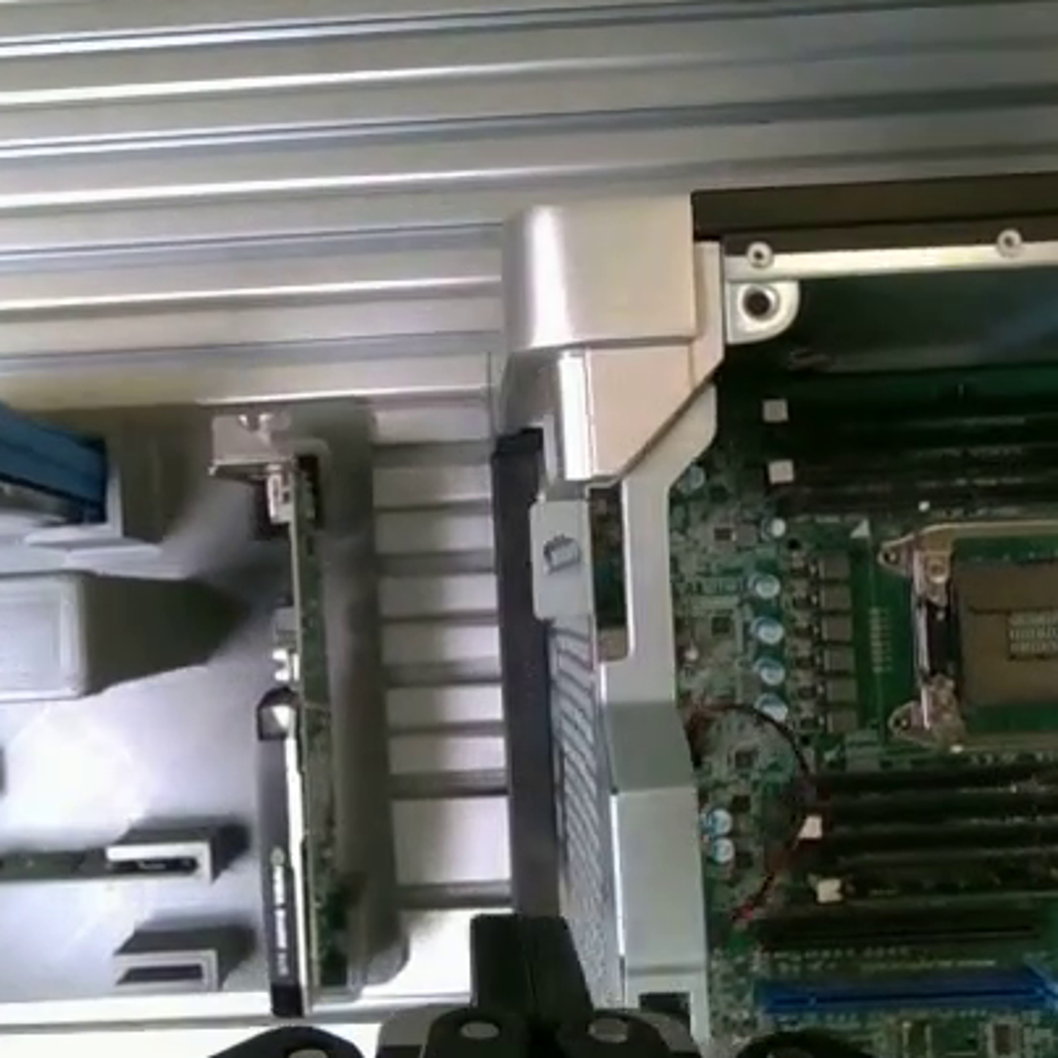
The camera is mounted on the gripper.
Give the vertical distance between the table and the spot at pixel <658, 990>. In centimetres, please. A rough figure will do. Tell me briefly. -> Its height is 17 cm.
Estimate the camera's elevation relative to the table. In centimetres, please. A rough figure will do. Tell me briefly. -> The camera is at 38 cm.
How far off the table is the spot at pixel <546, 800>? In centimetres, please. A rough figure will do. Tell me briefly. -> Its height is 2 cm.
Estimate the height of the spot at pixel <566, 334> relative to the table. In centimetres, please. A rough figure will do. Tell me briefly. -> Its height is 17 cm.
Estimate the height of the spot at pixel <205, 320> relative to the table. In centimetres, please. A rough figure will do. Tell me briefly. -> It's 0 cm up.
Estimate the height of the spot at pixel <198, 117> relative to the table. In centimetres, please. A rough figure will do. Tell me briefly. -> Its height is 0 cm.
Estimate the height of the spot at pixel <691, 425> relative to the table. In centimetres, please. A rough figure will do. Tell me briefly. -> It's 16 cm up.
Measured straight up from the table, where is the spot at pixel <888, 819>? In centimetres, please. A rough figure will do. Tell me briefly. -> It's 2 cm up.
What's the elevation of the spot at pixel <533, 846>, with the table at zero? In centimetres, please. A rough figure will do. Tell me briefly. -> Its height is 2 cm.
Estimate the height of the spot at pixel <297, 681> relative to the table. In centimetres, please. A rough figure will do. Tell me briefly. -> Its height is 9 cm.
